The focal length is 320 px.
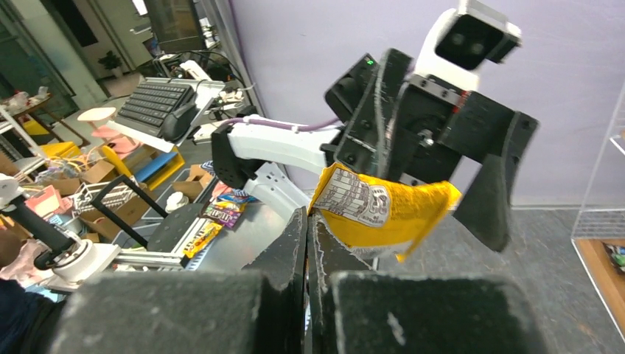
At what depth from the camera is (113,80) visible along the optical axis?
15.108ft

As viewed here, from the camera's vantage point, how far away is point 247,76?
2.529 ft

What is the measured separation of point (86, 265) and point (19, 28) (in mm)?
4786

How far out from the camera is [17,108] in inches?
149.70

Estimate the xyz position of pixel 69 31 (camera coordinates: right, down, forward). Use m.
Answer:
(-3.275, -1.990, 4.284)

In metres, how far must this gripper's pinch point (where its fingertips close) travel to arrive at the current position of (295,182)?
0.786

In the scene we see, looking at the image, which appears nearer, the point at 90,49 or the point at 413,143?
the point at 413,143

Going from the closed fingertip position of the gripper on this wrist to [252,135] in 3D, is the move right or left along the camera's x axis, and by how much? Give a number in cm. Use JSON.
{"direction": "left", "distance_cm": 8.6}

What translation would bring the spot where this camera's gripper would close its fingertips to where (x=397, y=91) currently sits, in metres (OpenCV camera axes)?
(0.068, -0.083, 0.094)

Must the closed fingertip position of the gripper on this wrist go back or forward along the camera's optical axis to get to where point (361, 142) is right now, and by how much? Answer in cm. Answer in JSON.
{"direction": "forward", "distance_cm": 10.6}

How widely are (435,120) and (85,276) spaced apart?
3.214 ft

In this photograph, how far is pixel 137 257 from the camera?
36.25 inches

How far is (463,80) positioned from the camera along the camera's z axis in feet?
0.892

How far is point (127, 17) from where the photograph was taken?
411.5 cm

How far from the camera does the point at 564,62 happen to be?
57.3 centimetres

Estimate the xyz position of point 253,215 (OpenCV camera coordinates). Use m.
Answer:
(-0.170, 0.111, 0.939)

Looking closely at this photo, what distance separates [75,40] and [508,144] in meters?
5.648

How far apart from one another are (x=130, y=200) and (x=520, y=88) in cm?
249.6

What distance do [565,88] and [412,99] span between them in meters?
0.523

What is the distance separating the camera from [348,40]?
2.159 ft

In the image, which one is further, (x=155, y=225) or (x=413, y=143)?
(x=155, y=225)

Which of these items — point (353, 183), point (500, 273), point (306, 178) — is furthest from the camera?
point (306, 178)

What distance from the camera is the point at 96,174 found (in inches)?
101.07

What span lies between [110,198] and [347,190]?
253.5 cm

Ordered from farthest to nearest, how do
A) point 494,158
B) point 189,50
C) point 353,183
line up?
point 189,50, point 494,158, point 353,183

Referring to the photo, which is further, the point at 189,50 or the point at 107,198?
the point at 107,198

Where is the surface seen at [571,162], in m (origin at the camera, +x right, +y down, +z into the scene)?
(0.564, -0.033, 0.683)
